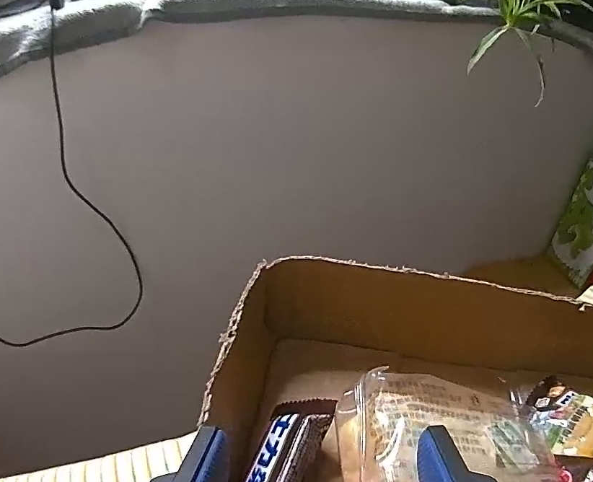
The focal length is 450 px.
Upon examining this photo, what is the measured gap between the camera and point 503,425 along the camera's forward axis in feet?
0.564

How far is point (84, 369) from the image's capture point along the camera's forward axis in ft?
1.788

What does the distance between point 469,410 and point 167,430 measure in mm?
644

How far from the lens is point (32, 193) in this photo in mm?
397

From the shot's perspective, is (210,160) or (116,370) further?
(116,370)

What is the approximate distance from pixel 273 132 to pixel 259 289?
0.925ft

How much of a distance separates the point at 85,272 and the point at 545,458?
1.575ft

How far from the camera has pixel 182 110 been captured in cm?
42.4

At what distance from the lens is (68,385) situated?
54.5cm

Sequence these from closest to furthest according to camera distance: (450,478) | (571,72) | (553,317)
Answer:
(450,478) < (553,317) < (571,72)

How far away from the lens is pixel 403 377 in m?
0.169

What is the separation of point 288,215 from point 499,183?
1.141 feet

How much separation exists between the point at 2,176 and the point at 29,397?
0.335 metres

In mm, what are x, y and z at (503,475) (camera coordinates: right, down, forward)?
(87, 96, 152)

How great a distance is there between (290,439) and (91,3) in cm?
40.5

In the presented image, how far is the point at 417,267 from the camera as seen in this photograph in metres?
0.695

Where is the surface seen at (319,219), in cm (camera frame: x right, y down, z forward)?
(3.0, -2.8, 57.0)

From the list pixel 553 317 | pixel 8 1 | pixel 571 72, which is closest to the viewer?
pixel 553 317

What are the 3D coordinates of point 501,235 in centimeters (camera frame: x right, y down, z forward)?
(36.0, -1.9, 72.6)

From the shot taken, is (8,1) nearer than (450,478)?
No

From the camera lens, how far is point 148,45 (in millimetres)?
373

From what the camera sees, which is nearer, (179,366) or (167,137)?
(167,137)

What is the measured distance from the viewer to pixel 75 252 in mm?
456
